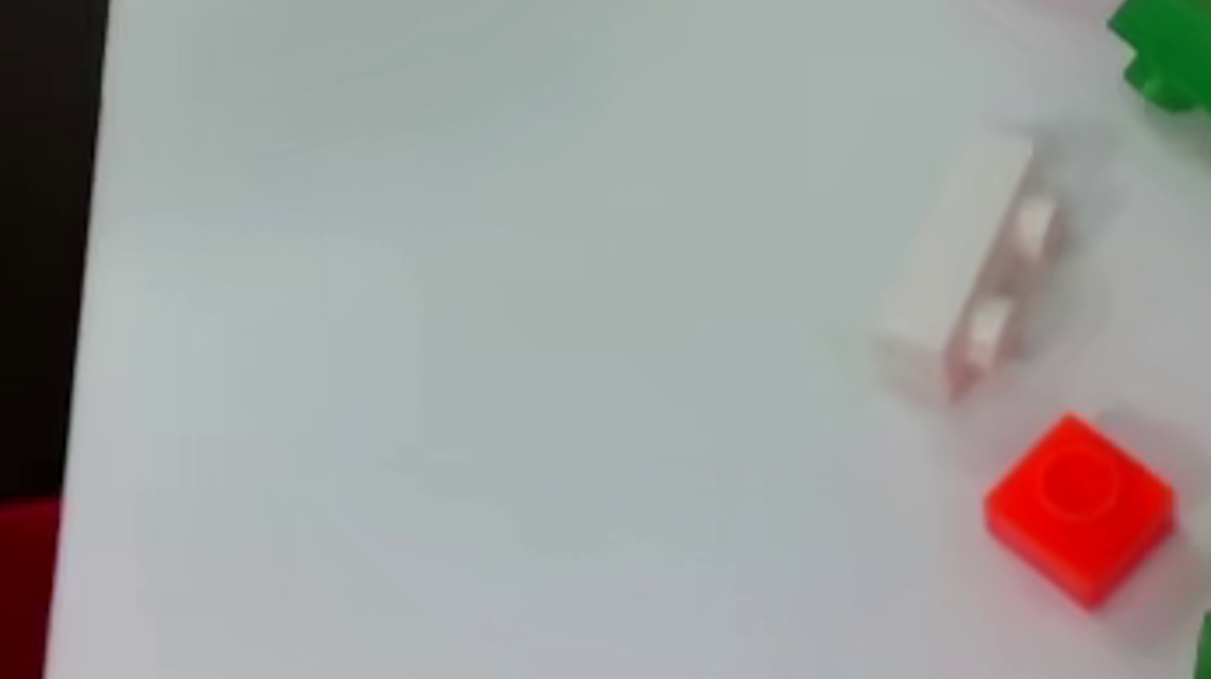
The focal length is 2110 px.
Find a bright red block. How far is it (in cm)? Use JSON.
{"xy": [1083, 512], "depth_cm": 24.6}
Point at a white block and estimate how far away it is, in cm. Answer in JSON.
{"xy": [988, 232], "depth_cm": 26.2}
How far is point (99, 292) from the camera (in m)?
0.311
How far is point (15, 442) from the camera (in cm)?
108.6
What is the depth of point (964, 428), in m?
0.265
